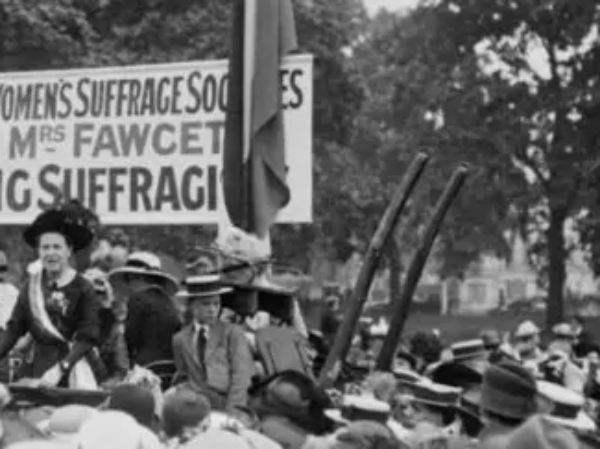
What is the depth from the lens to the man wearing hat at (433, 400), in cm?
854.7
